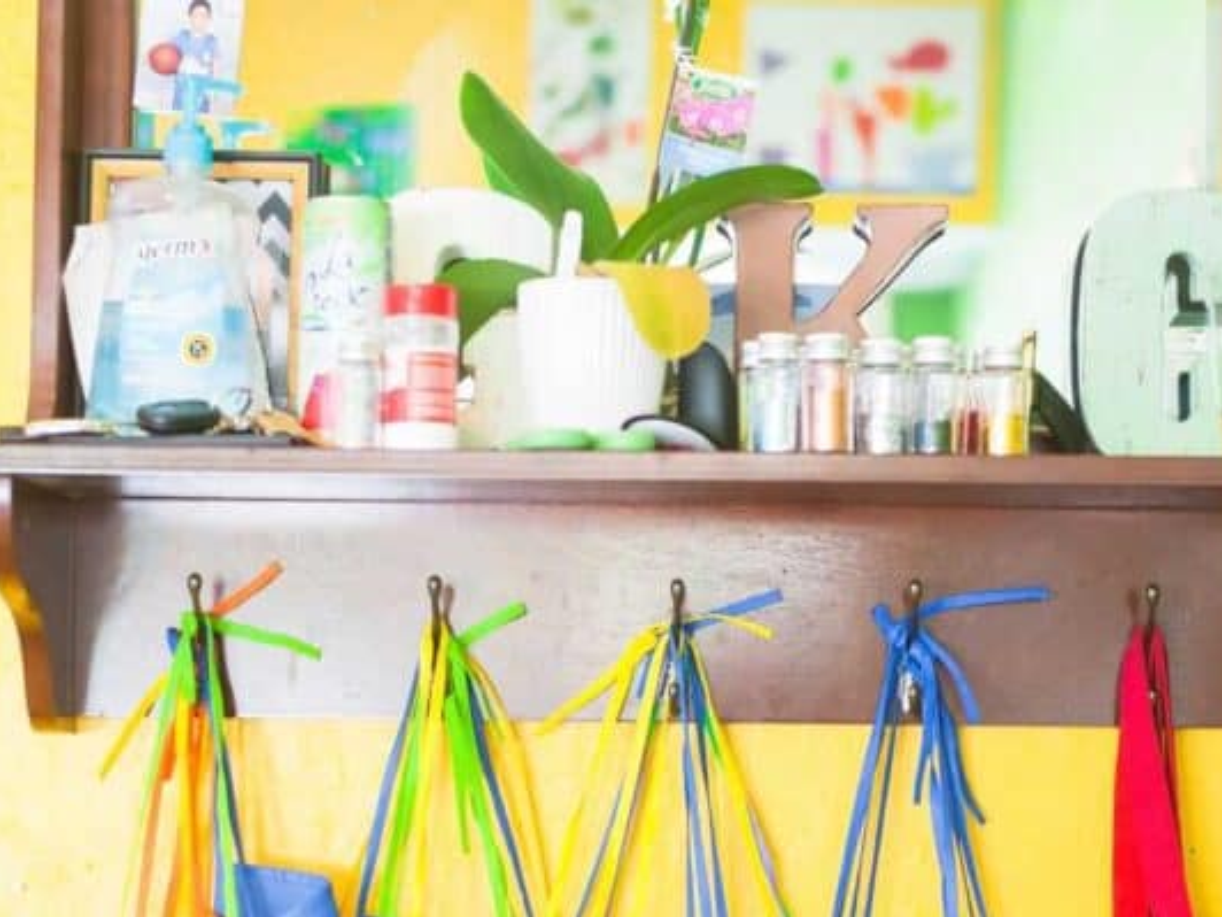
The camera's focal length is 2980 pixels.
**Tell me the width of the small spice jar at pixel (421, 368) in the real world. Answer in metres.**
0.04 metres

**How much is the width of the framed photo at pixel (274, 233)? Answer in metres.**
0.14 metres

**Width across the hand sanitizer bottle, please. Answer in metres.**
0.08 metres

